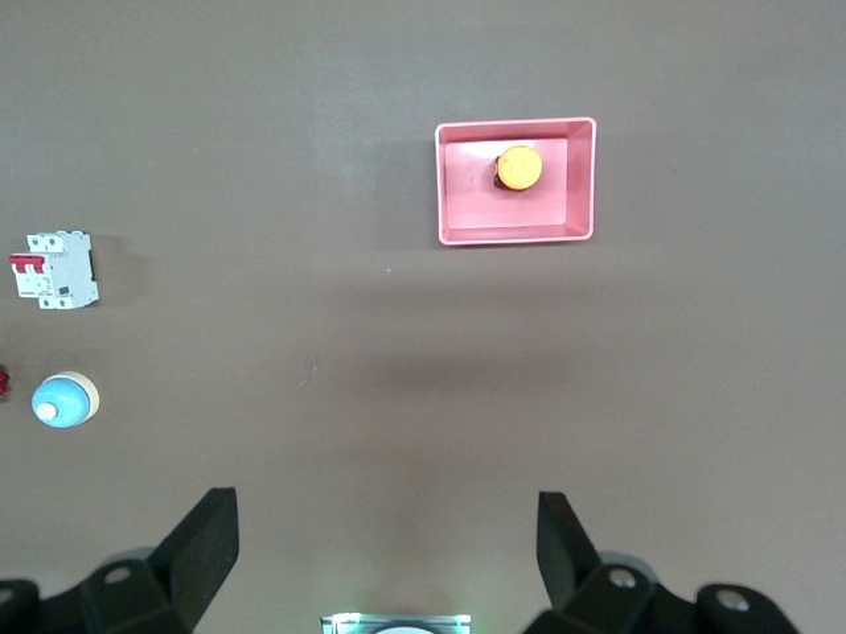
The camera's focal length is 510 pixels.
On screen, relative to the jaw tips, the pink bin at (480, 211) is higher.
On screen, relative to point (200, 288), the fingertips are lower.
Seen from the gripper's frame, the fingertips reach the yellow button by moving 3.8 inches to the right, 6.4 inches up and 12.1 inches forward.
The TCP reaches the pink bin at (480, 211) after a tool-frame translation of 2.8 inches to the right, 5.0 inches up and 15.4 inches forward.
